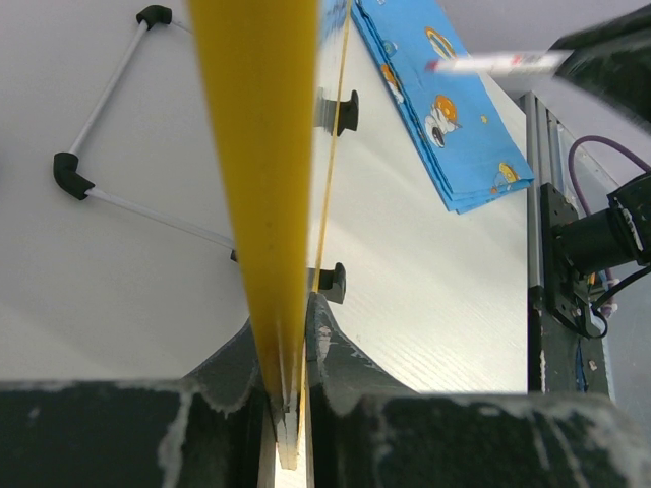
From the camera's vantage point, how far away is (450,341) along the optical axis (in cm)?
35.3

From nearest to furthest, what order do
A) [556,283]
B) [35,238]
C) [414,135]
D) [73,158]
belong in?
[35,238]
[73,158]
[414,135]
[556,283]

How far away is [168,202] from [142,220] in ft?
0.06

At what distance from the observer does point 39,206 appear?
7.93 inches

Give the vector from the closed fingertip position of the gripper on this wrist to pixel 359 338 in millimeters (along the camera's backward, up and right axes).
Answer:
(-148, -44, 35)

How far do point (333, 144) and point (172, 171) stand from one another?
0.465ft

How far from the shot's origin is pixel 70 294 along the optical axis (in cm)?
19.6

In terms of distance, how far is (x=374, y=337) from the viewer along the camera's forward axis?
305 mm

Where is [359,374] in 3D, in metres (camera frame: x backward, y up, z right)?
(-0.080, -0.024, 0.006)

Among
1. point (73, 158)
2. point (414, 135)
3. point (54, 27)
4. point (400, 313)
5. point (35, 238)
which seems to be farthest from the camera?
point (414, 135)

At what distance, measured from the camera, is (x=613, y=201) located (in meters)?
0.47

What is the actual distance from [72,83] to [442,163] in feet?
1.06

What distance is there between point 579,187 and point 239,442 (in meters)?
0.72

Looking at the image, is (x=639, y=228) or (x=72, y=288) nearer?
(x=72, y=288)

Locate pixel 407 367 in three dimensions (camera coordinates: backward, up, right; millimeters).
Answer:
(-313, -87, 57)

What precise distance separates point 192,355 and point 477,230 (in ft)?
1.05

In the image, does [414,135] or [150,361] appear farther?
[414,135]

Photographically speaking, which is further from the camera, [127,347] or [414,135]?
[414,135]

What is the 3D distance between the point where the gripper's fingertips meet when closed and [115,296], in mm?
109

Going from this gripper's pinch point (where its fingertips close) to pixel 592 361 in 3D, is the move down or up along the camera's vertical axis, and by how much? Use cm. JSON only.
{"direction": "down", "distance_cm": 10.3}

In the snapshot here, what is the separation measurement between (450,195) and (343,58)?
162 mm

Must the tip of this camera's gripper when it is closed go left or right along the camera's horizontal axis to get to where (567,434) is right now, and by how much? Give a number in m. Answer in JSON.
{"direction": "right", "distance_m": 0.030}

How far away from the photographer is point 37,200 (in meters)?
0.20

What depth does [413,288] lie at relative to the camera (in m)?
0.35

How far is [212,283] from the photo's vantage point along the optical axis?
0.24 meters

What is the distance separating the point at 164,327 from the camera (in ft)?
0.71

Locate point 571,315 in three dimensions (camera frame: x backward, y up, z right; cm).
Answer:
(-47.4, -7.5, 25.5)
